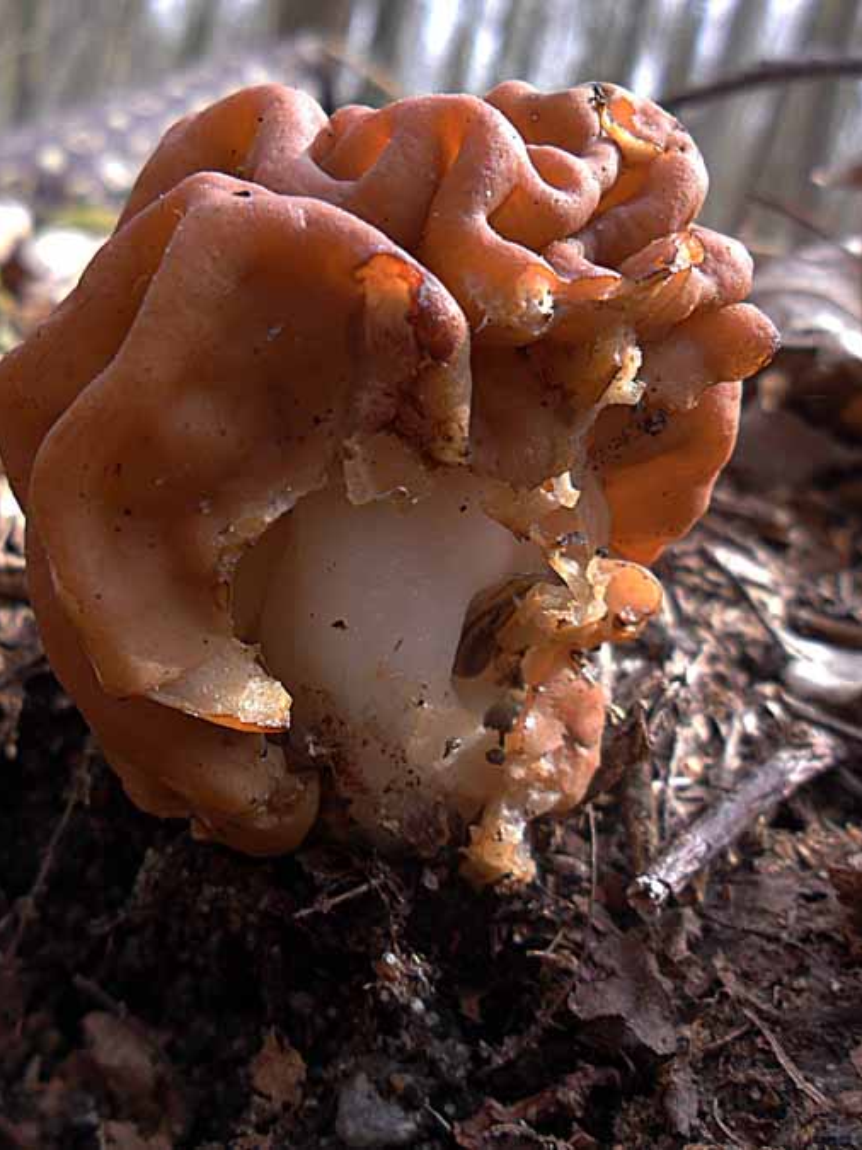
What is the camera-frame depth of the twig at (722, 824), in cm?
23.3
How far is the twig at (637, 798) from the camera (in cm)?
24.0
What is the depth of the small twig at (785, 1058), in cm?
17.6
